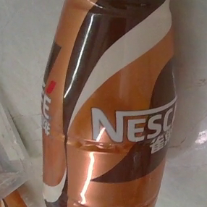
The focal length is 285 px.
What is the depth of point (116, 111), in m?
0.101
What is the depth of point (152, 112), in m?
0.105
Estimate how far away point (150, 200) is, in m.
0.125
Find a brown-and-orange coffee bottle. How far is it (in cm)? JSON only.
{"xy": [116, 111], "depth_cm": 10.1}
